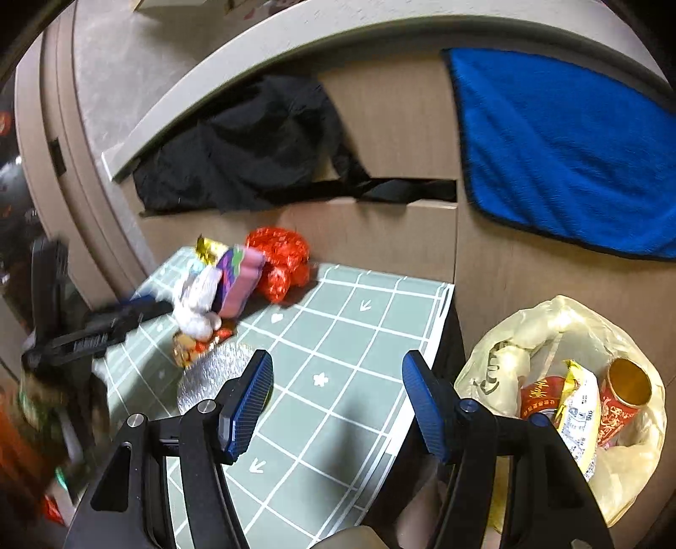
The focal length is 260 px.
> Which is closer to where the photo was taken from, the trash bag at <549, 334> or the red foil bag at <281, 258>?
The trash bag is in front.
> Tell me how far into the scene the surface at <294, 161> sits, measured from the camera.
27.5 centimetres from the camera.
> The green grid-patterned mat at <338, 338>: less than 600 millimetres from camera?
yes
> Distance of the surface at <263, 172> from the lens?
Depth: 30.7 centimetres.
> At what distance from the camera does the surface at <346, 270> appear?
34.1 centimetres from the camera.
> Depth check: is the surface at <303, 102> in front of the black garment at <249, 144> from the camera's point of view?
yes
